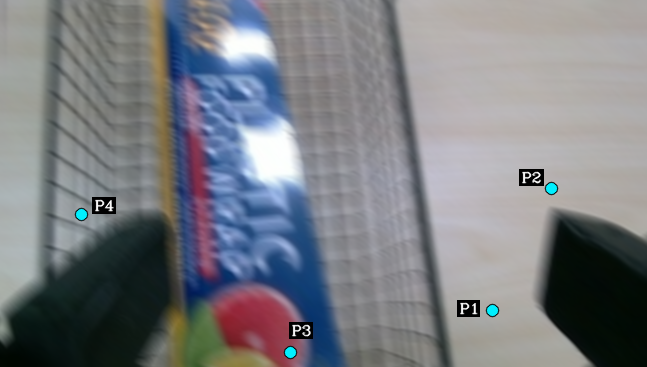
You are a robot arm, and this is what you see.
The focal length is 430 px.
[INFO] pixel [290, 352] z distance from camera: 126 mm
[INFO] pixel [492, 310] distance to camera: 258 mm
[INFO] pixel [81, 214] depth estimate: 229 mm
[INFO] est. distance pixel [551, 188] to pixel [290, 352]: 233 mm
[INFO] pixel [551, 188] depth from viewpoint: 288 mm
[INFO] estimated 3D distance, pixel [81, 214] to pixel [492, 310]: 244 mm
